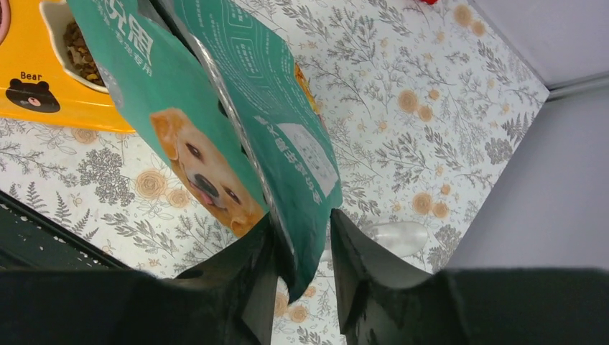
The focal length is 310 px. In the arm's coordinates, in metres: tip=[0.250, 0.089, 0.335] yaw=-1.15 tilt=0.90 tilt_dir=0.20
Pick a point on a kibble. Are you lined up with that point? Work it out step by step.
Kibble: at (81, 59)
Going straight down, the gripper lands at: (305, 214)
Gap right in the picture ≈ -0.204 m
Gap up in the picture ≈ 0.158 m
Picture right, in the arm's axes = (cos(yaw), sin(yaw)) = (cos(-1.15), sin(-1.15)) = (0.408, -0.913)
Picture up, in the arm's axes = (-sin(yaw), cos(yaw)) = (0.913, 0.408)
Move = gap right × picture right + gap up × picture up = -0.204 × (0.408, -0.913) + 0.158 × (0.913, 0.408) = (0.061, 0.251) m
Goal = tip + move = (0.250, 0.089) + (0.061, 0.251) = (0.311, 0.340) m
Length of the move = √(0.061² + 0.251²) = 0.258 m
Lined up (within 0.02 m)? 0.258 ≥ 0.02, so no
